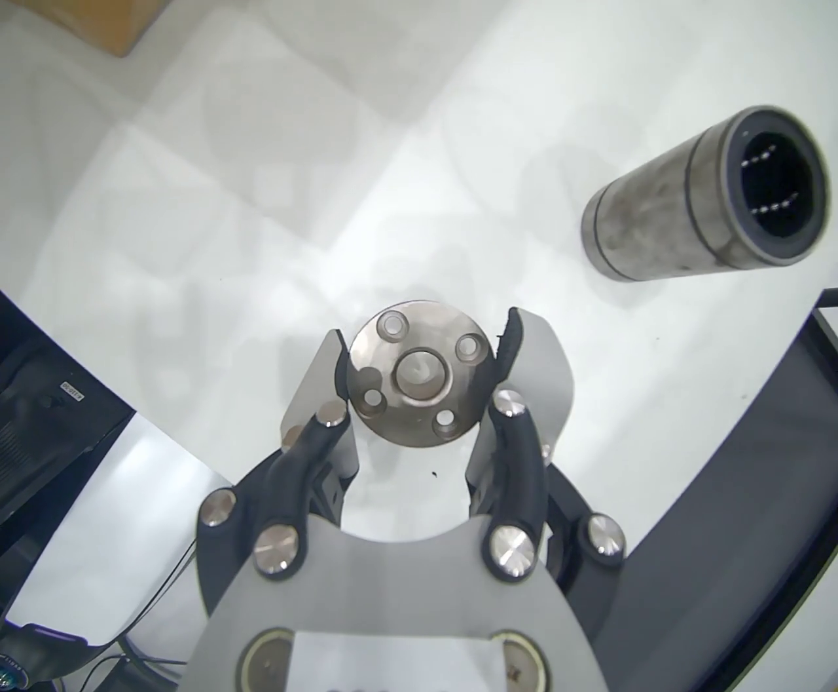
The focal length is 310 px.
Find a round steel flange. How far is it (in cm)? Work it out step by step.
Location: (419, 373)
Endpoints: (421, 301), (421, 447)
Size in pixels = 447 - 301 = 146 px
Physical size ~ 5.2 cm
Distance = focal length * physical size / size in pixels = 310 * 5.2 / 146 = 11.0 cm
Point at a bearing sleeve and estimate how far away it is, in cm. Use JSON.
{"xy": [703, 192], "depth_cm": 9.0}
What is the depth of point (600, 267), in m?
0.152
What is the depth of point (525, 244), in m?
0.151
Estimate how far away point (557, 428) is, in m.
0.088
